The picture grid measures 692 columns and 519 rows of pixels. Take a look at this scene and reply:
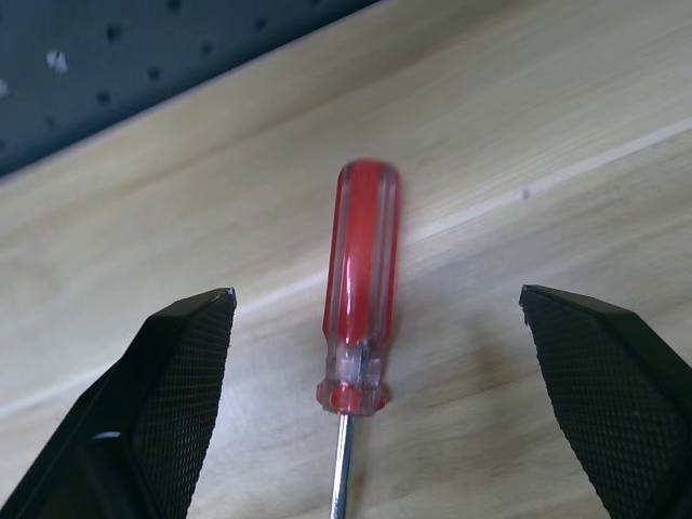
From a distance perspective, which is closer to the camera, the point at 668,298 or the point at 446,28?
the point at 668,298

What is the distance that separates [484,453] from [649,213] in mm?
98

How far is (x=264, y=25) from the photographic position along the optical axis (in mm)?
173

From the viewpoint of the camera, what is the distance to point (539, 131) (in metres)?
0.156

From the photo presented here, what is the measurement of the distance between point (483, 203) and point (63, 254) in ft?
0.601

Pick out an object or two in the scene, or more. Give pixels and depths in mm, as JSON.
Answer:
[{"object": "handle", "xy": [363, 271], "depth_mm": 145}]

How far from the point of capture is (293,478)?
0.493 ft

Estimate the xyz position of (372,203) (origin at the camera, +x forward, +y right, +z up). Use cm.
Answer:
(14.9, 0.9, 2.0)

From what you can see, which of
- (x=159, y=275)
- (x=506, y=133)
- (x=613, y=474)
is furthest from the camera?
(x=159, y=275)

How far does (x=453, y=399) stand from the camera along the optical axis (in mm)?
145

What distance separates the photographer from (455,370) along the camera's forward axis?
0.146m

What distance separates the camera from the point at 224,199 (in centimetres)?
17.9

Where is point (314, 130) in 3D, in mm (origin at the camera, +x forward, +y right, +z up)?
(176, -13, 54)

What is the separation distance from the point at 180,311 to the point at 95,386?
20 millimetres

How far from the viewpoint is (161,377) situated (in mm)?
64

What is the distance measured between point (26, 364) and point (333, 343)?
0.144m

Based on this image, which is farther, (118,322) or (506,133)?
(118,322)

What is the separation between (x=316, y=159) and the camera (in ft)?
0.568
